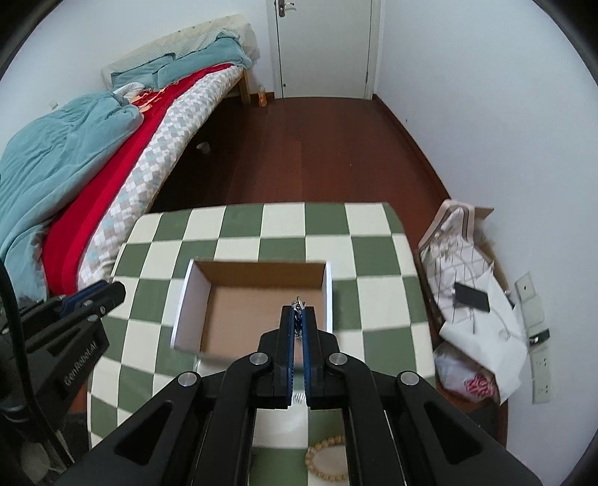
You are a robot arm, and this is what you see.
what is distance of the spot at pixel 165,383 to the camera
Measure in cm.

25.8 cm

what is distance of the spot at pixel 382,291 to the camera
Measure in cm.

32.9 cm

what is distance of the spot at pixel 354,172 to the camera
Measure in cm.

117.5 cm

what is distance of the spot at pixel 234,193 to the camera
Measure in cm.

110.8 cm

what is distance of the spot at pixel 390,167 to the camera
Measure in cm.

120.8 cm

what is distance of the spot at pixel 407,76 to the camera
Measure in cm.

108.7 cm

